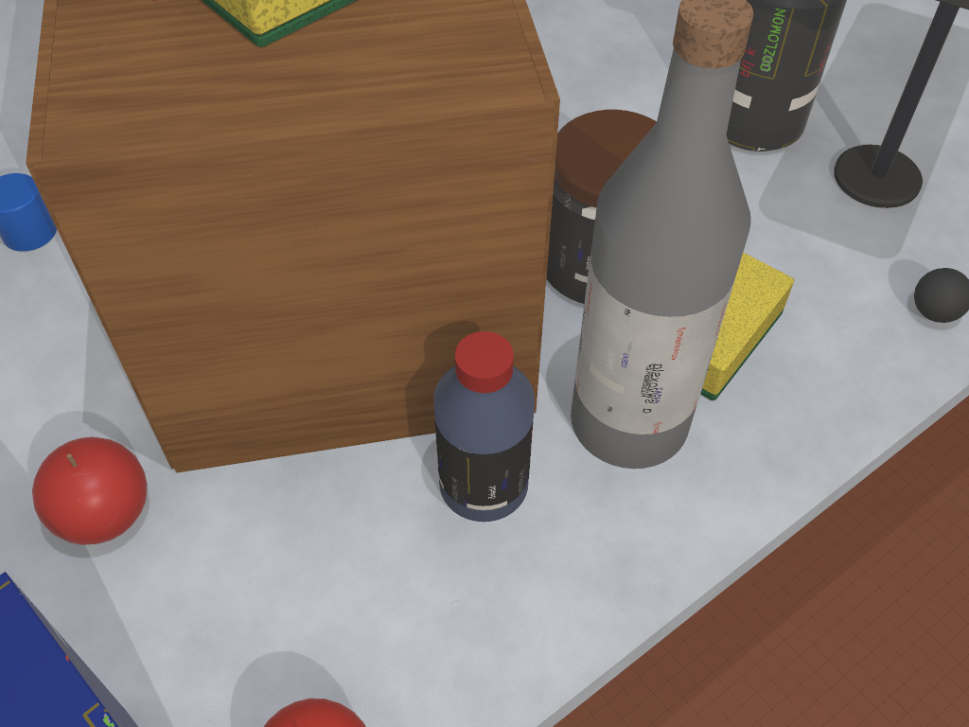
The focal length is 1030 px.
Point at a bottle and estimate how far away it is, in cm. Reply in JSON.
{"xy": [665, 254], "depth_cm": 48.6}
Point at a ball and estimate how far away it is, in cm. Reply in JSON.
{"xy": [942, 294], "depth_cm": 68.1}
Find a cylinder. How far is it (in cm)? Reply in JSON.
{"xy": [24, 214], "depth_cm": 71.9}
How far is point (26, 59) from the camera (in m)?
0.87
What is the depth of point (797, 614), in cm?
121.7
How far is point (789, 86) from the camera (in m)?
0.75
